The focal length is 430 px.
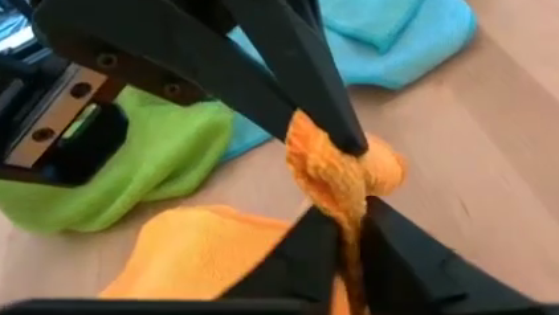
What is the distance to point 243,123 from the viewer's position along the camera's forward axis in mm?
344

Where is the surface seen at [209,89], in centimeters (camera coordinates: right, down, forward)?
(-1.7, -1.7, 10.7)

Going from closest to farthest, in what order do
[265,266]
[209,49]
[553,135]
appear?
[265,266] → [209,49] → [553,135]

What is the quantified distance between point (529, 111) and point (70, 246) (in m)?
0.349

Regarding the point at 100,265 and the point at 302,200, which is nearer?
the point at 302,200

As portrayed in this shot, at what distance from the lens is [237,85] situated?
0.337 ft

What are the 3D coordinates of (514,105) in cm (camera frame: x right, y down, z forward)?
(14.9, -3.3, 26.0)

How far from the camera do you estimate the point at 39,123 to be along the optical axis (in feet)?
0.473

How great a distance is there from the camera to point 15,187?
0.320 meters

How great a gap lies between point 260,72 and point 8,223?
0.396 metres

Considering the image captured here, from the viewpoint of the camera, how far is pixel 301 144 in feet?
0.303

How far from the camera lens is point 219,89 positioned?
106 mm

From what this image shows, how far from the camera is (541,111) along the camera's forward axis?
249mm

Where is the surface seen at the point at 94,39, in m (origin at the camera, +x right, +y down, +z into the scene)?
(-0.048, -0.031, 0.115)

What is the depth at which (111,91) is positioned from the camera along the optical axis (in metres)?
0.153

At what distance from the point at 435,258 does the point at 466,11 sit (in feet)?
0.935

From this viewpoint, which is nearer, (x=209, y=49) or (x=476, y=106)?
(x=209, y=49)

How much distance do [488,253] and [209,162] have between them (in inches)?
7.80

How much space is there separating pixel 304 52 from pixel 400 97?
0.733 feet

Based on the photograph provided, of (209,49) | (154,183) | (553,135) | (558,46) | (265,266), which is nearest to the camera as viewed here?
(265,266)

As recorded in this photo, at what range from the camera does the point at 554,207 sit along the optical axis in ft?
0.706

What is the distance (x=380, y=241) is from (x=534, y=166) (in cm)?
19.9

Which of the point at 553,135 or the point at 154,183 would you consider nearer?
the point at 553,135
